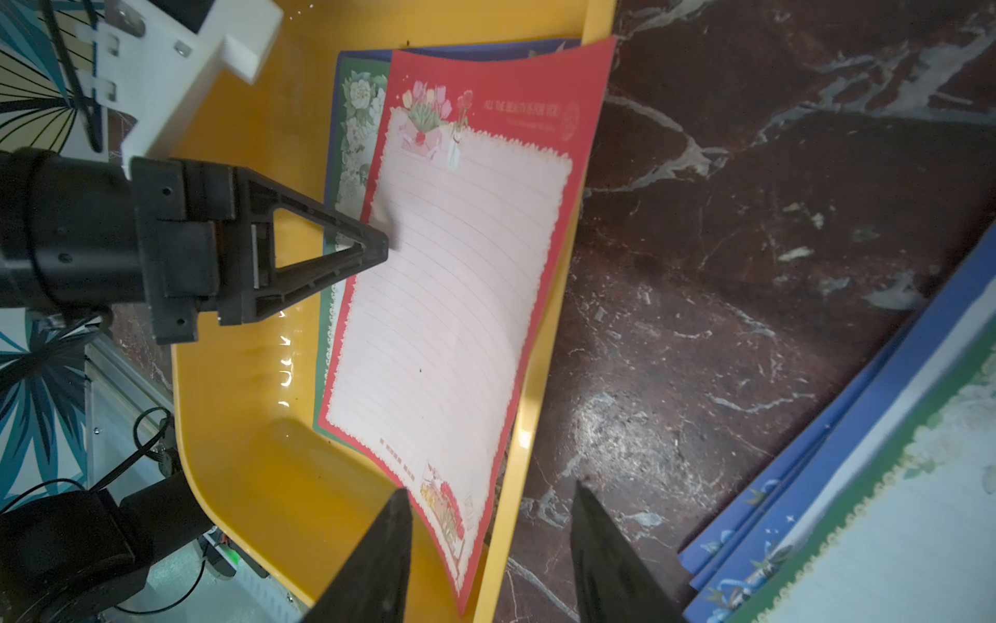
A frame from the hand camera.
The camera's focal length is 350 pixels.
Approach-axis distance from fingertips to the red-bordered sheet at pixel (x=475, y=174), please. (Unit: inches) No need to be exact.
5

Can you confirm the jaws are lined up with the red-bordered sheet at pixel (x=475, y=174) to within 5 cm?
No

